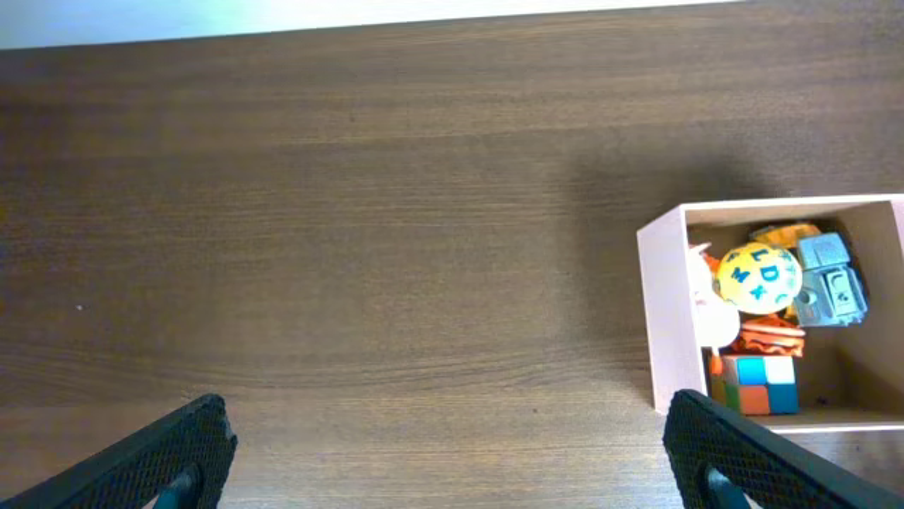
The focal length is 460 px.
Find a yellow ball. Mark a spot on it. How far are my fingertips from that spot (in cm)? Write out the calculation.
Where the fingertips would meet: pixel (451, 418), depth ≈ 9.5 cm
Yellow ball: pixel (760, 275), depth ≈ 39.6 cm
Ahead = object depth - fingertip depth = 39.6 - 9.5 = 30.1 cm
Right of the fingertips ≈ 26.6 cm
Down from the fingertips ≈ -1.7 cm
Distance = sqrt(ahead^2 + right^2 + down^2) = sqrt(30.1^2 + 26.6^2 + (-1.7)^2) = 40.2 cm
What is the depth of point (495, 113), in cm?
52.2
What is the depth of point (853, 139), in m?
0.499
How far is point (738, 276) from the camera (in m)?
0.406
